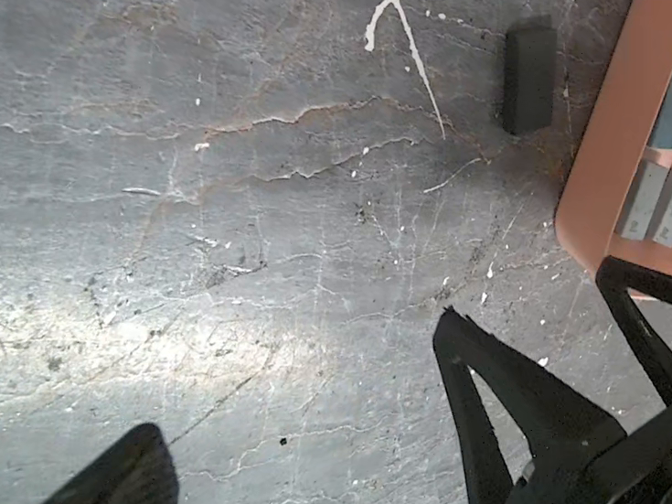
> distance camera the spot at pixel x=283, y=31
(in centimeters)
21.1 centimeters.
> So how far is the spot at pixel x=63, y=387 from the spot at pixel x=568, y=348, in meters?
0.259 meters.
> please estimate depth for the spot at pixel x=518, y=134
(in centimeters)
27.2 centimeters.
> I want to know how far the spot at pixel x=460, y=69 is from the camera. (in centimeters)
24.8 centimeters.
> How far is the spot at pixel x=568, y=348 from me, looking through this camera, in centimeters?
36.4 centimeters.
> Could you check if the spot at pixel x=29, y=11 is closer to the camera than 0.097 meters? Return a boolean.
False
